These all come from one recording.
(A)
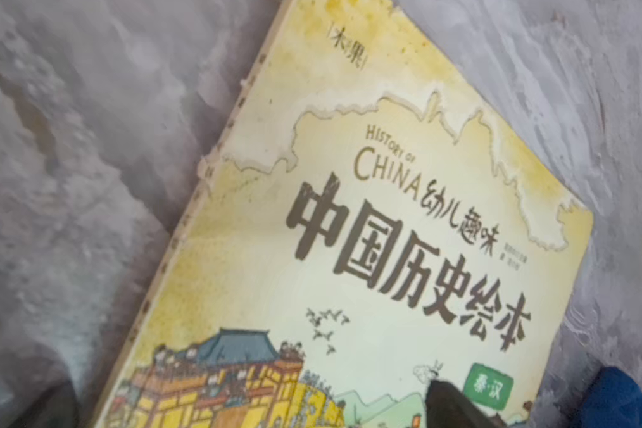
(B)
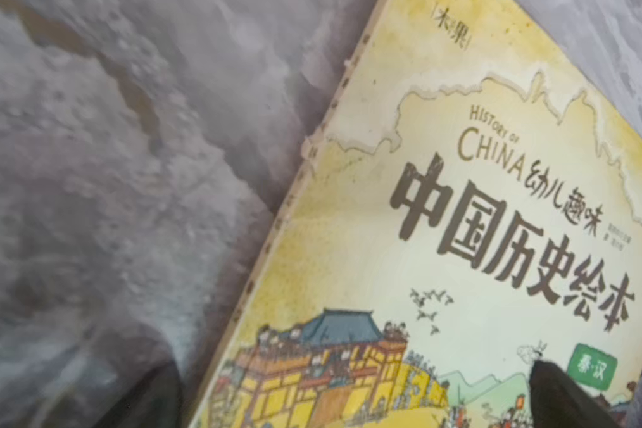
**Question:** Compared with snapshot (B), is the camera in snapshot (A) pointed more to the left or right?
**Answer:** Right

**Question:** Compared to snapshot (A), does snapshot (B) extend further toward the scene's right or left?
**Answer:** Left

